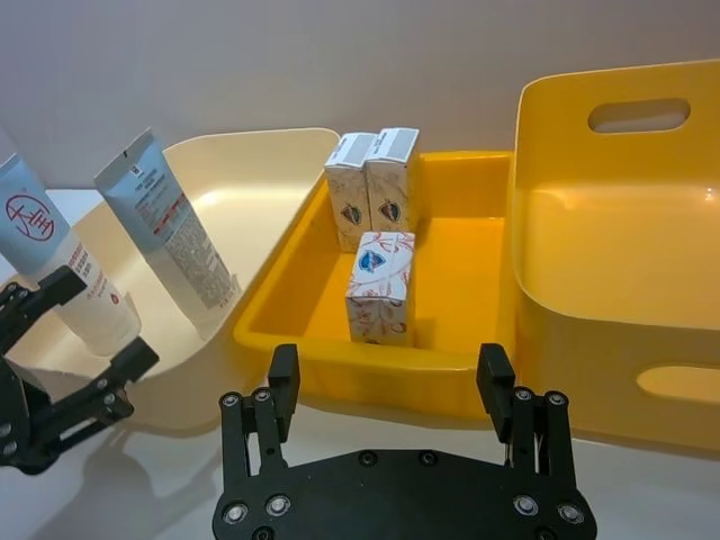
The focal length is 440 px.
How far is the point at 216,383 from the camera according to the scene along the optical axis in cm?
30.4

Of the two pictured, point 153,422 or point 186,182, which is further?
point 186,182

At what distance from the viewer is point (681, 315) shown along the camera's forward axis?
0.325 m

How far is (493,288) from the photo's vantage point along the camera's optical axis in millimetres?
373

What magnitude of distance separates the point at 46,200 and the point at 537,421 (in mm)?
387

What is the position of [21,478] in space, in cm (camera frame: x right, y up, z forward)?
(-25.4, -15.7, 32.8)

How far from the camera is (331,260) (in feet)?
1.382

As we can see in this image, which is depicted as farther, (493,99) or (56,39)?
(56,39)

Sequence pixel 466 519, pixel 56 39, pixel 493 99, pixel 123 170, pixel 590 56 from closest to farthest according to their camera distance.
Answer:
pixel 466 519, pixel 123 170, pixel 590 56, pixel 493 99, pixel 56 39

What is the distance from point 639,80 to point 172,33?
46.9cm

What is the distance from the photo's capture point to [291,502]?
4.35 inches

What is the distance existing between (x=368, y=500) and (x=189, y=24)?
51.5 cm

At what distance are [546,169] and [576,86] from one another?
8.2 cm

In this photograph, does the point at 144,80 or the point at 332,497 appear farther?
the point at 144,80

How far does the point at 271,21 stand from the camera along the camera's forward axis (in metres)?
0.442

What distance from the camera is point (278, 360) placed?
16.1 centimetres

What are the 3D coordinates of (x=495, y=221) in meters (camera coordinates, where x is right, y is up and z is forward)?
(0.133, 0.048, 0.438)

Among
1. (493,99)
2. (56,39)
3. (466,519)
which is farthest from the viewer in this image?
(56,39)

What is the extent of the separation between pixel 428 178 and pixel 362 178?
85mm

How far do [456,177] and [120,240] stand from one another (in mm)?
374

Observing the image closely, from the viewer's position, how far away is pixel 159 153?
32.9cm

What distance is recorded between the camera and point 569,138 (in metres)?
0.421

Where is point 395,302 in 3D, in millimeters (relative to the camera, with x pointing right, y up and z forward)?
(19, -18, 247)
